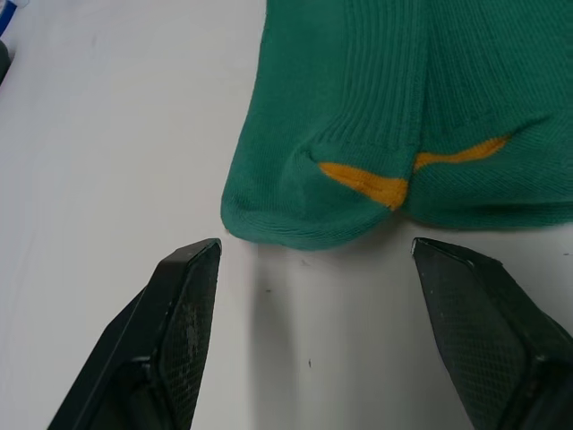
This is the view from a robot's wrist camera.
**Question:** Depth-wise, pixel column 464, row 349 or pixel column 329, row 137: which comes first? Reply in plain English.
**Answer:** Pixel column 464, row 349 is in front.

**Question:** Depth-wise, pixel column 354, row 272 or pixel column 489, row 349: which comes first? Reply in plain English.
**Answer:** Pixel column 489, row 349 is in front.

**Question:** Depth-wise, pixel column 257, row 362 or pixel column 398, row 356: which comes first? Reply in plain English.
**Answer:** Pixel column 398, row 356 is in front.

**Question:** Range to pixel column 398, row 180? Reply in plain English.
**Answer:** It's about 10.1 cm away.

